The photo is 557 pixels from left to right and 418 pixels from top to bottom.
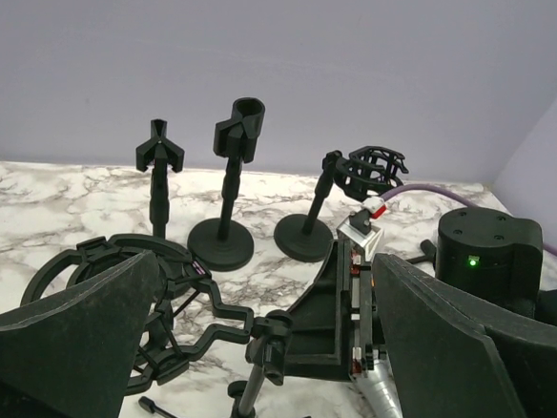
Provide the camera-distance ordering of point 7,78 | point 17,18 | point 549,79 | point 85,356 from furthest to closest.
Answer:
point 549,79
point 7,78
point 17,18
point 85,356

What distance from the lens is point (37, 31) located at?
0.556 metres

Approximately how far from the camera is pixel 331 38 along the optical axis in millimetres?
653

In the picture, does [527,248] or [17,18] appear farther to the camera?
[17,18]

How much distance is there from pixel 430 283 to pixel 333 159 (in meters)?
0.449

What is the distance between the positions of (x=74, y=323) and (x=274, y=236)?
0.577 meters

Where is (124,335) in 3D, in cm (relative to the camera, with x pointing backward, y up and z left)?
(-11.8, -4.0, 4.9)

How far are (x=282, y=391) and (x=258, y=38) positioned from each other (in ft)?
1.780

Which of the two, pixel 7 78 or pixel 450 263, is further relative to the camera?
pixel 7 78

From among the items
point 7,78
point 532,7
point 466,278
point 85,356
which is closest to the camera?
point 85,356

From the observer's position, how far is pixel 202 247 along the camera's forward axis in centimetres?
59.4

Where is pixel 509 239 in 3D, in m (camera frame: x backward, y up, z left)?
(-0.252, -0.021, -0.159)

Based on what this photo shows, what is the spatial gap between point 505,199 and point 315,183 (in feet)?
1.772

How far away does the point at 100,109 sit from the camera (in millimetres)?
652

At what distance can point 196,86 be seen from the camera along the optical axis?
2.169 ft

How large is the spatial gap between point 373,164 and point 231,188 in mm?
202

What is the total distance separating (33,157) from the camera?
68.6cm

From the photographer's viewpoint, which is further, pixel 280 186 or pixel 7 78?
pixel 280 186

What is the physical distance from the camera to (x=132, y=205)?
65.2cm

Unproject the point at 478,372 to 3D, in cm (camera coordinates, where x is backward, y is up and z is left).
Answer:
(-7.1, -3.2, -3.9)

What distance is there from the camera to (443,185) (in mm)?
935

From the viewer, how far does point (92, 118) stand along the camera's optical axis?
66.1cm

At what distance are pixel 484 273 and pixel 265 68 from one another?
0.530 m
